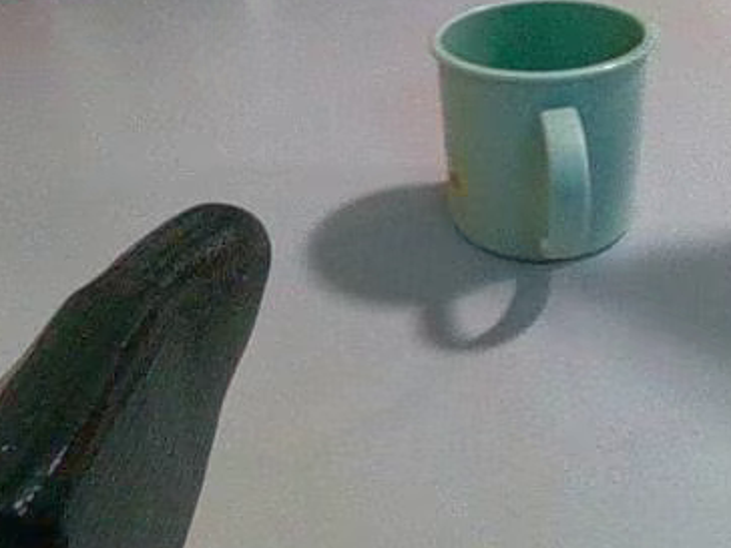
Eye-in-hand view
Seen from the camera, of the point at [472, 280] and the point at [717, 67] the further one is the point at [717, 67].
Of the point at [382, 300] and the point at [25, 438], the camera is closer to the point at [25, 438].
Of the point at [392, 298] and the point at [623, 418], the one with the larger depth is the point at [392, 298].
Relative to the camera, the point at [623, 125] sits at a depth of 28cm.
